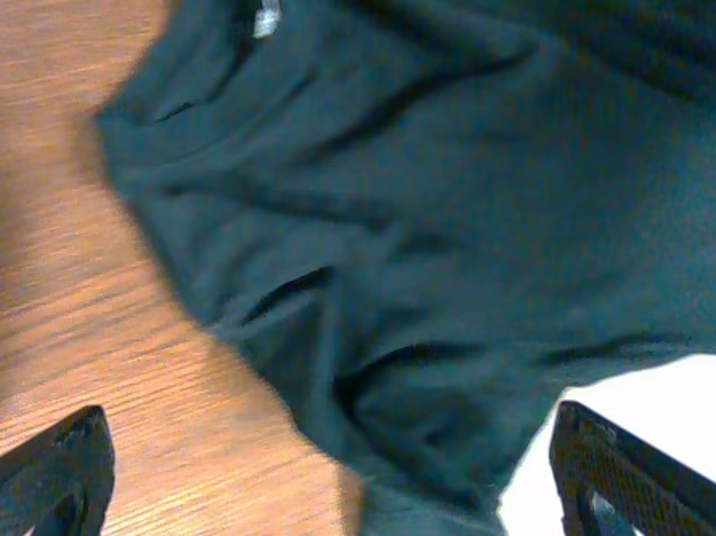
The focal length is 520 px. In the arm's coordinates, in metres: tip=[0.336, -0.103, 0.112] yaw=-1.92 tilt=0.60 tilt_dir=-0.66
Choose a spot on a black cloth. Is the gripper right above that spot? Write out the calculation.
Black cloth: at (479, 183)
Going straight down, the gripper lands at: (272, 363)
Error right in the picture ≈ 0.093 m
Error up in the picture ≈ 0.081 m
Picture right, in the arm's axes = (cos(yaw), sin(yaw)) = (cos(-1.92), sin(-1.92)) = (-0.342, -0.940)
Picture up, in the arm's axes = (-sin(yaw), cos(yaw)) = (0.940, -0.342)
Move = error right * picture right + error up * picture up = 0.093 * (-0.342, -0.940) + 0.081 * (0.940, -0.342) = (0.044, -0.115) m
Goal = tip + move = (0.336, -0.103) + (0.044, -0.115) = (0.380, -0.218) m
Distance to move = sqrt(0.044^2 + (-0.115)^2) = 0.123 m
Lined up (within 0.02 m)? 0.123 >= 0.02, so no
